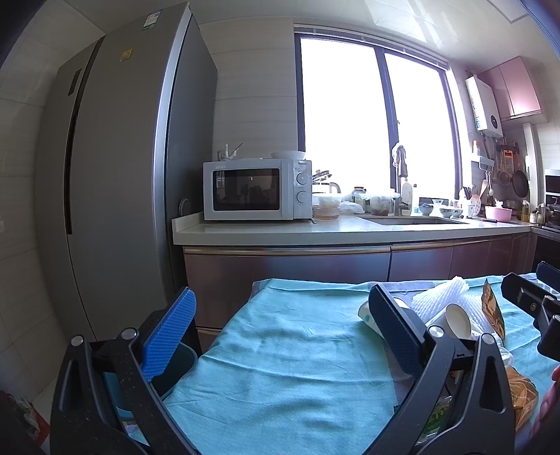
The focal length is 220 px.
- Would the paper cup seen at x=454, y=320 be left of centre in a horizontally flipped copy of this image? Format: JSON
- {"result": "yes"}
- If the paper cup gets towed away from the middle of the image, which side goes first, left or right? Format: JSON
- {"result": "right"}
